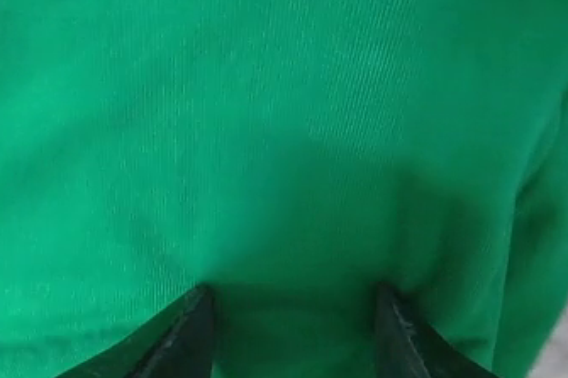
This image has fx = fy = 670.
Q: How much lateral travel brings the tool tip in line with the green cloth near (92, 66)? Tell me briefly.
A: Approximately 1.5 inches to the left.
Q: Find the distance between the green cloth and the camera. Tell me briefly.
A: Estimated at 5.0 inches.
